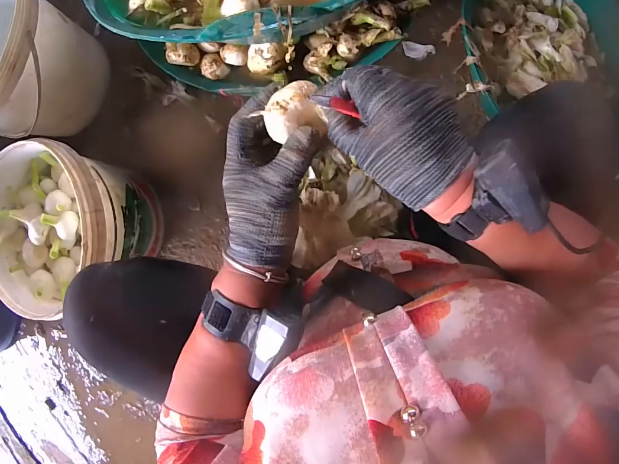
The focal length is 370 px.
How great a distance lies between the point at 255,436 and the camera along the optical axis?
231 millimetres

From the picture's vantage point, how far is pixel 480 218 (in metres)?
0.257

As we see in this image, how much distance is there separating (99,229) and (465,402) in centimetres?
48.9

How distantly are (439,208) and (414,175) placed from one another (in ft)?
0.121

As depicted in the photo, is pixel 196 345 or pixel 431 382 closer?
pixel 431 382

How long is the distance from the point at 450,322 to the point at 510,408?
3.11 inches

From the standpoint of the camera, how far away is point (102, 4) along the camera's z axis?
358 mm

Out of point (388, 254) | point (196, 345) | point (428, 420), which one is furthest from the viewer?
point (388, 254)

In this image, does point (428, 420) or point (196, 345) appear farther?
point (196, 345)

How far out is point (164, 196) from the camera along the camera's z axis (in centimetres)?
84.3

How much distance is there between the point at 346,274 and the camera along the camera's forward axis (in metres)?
0.360

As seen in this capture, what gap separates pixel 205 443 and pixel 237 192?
22.5cm

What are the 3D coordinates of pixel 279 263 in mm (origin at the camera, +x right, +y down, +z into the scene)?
(-25, 27, 306)

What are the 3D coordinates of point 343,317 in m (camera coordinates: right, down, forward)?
(0.030, 0.077, 0.322)

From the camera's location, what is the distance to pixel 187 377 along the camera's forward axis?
0.297 metres

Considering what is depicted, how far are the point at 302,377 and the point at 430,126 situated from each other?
0.644 ft

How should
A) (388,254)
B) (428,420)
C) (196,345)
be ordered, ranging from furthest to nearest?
1. (388,254)
2. (196,345)
3. (428,420)

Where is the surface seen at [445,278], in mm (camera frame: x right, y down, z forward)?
(126, 45, 320)

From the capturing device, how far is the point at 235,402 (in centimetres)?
29.7

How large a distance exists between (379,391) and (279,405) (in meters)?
0.074

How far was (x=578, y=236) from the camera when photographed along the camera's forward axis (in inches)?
9.95

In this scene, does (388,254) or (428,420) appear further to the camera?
(388,254)

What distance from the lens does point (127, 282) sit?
0.360m
